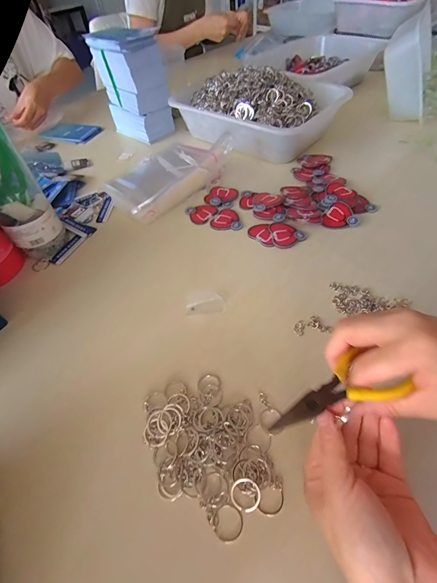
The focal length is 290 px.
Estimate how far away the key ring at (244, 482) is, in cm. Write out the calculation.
Edge pixels: (245, 477), (245, 513)
Actual size ≈ 3.0 cm
Size in pixels = 513 - 477 = 36 px
Depth = focal length * actual size / size in pixels = 290 * 3.0 / 36 = 24.2 cm
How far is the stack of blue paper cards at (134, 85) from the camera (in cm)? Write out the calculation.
Edge pixels: (117, 27), (156, 142)
Actual size ≈ 26.5 cm
Size in pixels = sqrt((156 - 117)^2 + (142 - 27)^2) = 121 px
Depth = focal length * actual size / size in pixels = 290 * 26.5 / 121 = 63.5 cm
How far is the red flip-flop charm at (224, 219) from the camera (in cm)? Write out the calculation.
Edge pixels: (209, 224), (242, 224)
Actual size ≈ 5.2 cm
Size in pixels = 242 - 209 = 33 px
Depth = focal length * actual size / size in pixels = 290 * 5.2 / 33 = 45.7 cm
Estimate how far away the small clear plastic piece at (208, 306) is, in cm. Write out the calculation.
Edge pixels: (186, 307), (225, 302)
Actual size ≈ 4.9 cm
Size in pixels = sqrt((225 - 186)^2 + (307 - 302)^2) = 39 px
Depth = focal length * actual size / size in pixels = 290 * 4.9 / 39 = 36.4 cm
